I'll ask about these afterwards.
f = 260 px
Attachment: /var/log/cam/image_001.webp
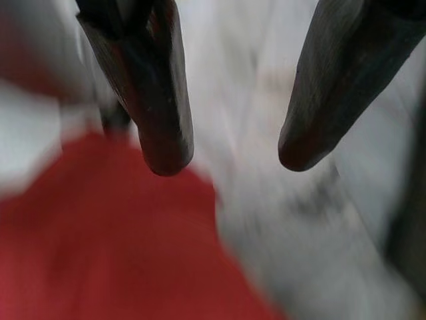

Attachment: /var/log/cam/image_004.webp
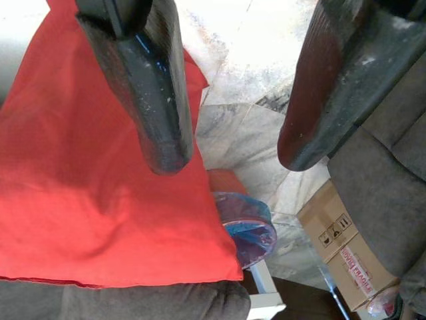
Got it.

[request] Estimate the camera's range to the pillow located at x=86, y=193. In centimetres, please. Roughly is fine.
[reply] 27
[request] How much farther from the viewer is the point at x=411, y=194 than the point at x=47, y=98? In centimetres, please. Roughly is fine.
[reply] 31
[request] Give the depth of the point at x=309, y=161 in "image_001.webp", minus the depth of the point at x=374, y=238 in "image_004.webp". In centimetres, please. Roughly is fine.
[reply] -61
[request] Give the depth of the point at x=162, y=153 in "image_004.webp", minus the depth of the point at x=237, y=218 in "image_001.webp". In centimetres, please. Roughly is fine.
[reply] -58
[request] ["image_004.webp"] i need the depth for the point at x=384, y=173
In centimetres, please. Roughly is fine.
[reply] 71
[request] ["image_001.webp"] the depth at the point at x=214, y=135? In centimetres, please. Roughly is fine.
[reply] 64
